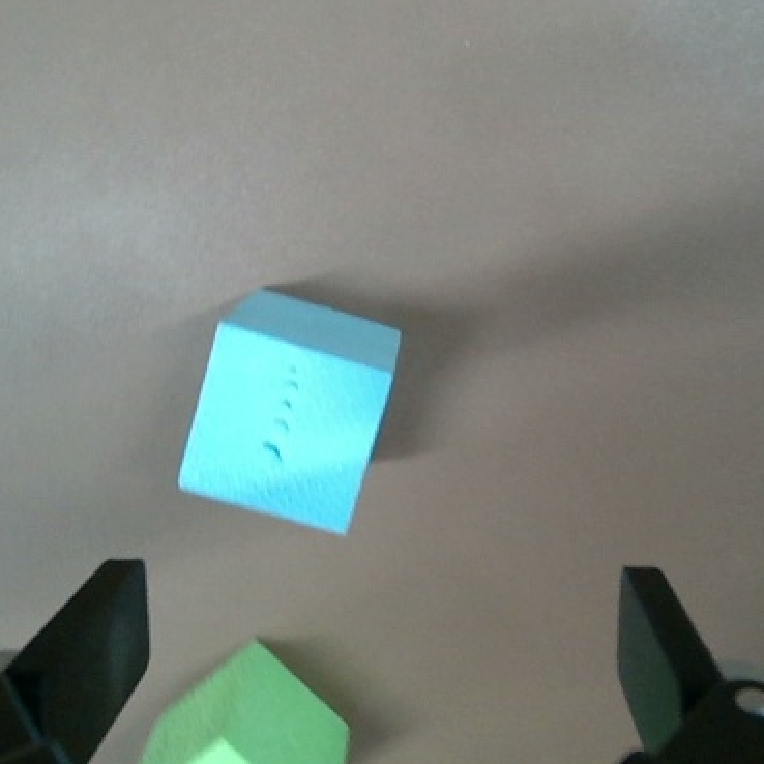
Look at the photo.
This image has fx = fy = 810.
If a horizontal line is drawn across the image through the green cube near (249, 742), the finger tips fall above it.
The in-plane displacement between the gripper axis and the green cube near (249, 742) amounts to 60mm to the left and 114mm down.
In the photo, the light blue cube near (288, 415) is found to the left of the gripper.
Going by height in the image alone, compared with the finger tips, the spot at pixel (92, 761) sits lower.
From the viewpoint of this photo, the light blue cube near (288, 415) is 264mm away.
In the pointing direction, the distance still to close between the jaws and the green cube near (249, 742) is 126mm.
